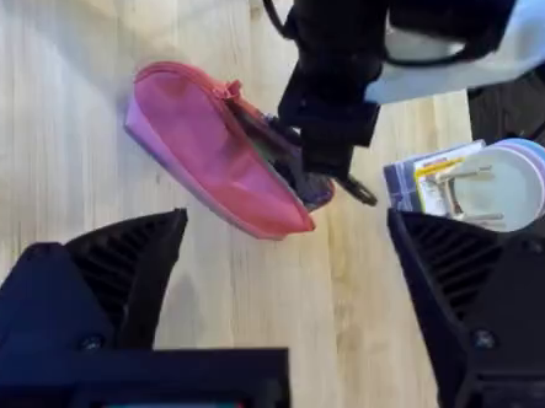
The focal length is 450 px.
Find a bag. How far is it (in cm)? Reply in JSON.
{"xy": [203, 150], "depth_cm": 43.5}
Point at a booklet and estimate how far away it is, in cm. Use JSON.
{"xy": [434, 192], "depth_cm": 62.7}
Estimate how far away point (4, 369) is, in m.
0.099
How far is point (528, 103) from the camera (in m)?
2.477
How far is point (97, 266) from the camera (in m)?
0.137
